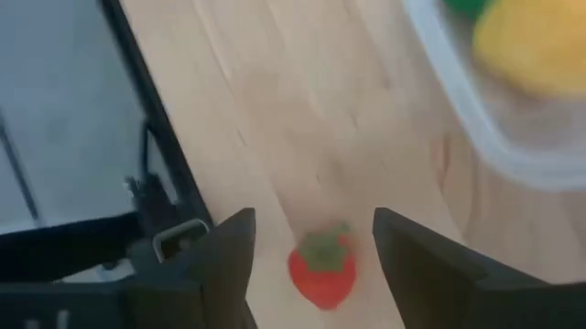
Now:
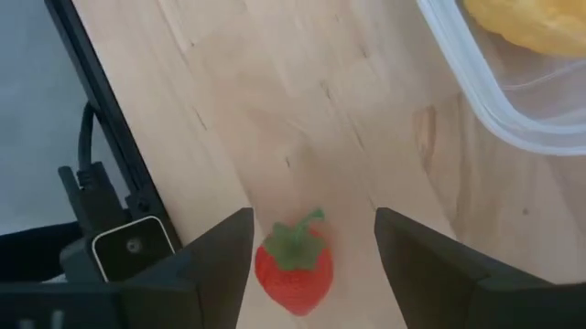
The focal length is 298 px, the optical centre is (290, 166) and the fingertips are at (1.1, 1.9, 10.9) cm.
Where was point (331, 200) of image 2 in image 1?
[355, 212]
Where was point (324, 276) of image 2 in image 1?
[348, 279]
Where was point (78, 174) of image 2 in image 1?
[138, 182]
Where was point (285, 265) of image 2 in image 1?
[314, 268]
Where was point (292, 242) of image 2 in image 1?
[321, 248]
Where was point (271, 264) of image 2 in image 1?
[303, 267]
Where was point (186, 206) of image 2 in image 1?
[226, 209]
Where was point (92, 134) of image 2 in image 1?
[148, 148]
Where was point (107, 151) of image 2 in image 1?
[160, 161]
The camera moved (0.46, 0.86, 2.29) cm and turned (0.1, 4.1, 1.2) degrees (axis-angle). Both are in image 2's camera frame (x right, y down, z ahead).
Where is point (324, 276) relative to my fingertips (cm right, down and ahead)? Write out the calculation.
Match in image 1: (348, 279)
Lens distortion: small
With the camera's turn undone = (348, 279) rotated by (-0.1, -4.1, -1.2) degrees = (328, 277)
Disparity in x = 328 − 324 = 4 px, too small to triangulate
Depth by eye ≈ 14.3 cm
Right of the camera = (x − centre x) × depth / focal length = (324 − 290) × 14.3 / 298 = 1.6 cm
Down from the camera = (y − centre y) × depth / focal length = (276 − 166) × 14.3 / 298 = 5.3 cm
Offset = (right, down, depth) − fingertips = (1.6, 5.3, 14.3) − (1.1, 1.9, 10.9) = (0.5, 3.4, 3.4) cm
Between the fingers? no
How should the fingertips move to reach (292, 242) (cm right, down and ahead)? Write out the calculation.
Match in image 1: (321, 248)
Lens distortion: small
With the camera's turn undone = (321, 248) rotated by (-0.1, -4.1, -1.2) degrees = (301, 248)
Disparity in x = 301 − 292 = 9 px, too small to triangulate
Depth by eye ≈ 14.6 cm
Right of the camera = (x − centre x) × depth / focal length = (292 − 290) × 14.6 / 298 = 0.1 cm
Down from the camera = (y − centre y) × depth / focal length = (242 − 166) × 14.6 / 298 = 3.7 cm
Offset = (right, down, depth) − fingertips = (0.1, 3.7, 14.6) − (1.1, 1.9, 10.9) = (-1.0, 1.8, 3.7) cm
Between the fingers? no
